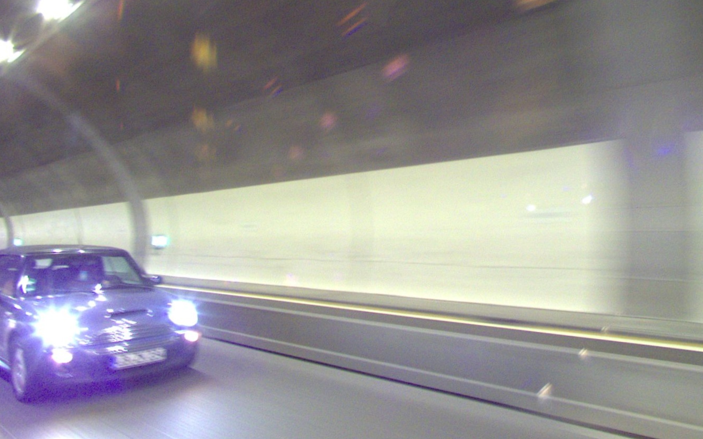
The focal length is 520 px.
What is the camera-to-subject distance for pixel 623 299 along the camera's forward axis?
28.1 ft

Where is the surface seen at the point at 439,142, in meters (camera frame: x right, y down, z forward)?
(1.88, -1.61, 11.12)

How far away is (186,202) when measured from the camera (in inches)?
769

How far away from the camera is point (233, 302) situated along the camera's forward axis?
12.2 meters

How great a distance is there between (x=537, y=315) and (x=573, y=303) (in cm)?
110

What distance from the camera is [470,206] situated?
36.0 feet

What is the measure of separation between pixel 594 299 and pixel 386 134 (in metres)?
5.66

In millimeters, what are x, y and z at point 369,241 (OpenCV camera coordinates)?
(477, 527, 13090)

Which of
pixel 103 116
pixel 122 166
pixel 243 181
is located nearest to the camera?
pixel 243 181

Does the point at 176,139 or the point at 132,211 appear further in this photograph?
the point at 132,211

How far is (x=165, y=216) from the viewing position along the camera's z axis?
21.0 metres

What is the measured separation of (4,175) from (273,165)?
2377 cm

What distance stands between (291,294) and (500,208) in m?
5.44

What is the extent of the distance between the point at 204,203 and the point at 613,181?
13772mm

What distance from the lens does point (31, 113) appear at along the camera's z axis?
22.3m

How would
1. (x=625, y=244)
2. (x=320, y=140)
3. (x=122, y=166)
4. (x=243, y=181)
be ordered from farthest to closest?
1. (x=122, y=166)
2. (x=243, y=181)
3. (x=320, y=140)
4. (x=625, y=244)

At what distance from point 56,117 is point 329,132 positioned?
1396cm

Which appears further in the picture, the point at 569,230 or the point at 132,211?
the point at 132,211

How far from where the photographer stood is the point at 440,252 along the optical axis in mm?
11502

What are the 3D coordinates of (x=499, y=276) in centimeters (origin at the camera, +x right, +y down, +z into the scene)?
(298, 112, 1032)

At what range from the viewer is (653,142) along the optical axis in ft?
27.1

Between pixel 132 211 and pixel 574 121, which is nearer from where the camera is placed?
pixel 574 121

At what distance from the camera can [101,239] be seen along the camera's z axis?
25.7 meters
